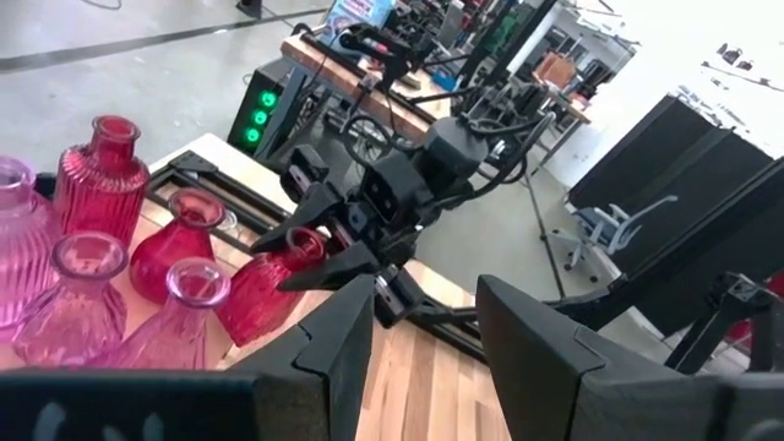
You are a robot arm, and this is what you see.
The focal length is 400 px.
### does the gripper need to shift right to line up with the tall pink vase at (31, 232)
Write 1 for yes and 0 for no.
0

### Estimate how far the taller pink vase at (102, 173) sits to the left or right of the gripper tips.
23.5 cm left

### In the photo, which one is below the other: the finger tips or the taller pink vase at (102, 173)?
the finger tips

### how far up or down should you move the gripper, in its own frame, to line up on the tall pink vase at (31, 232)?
3.1 cm down

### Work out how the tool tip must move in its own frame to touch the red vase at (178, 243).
19.3 cm left / 7.3 cm down / 21.0 cm forward

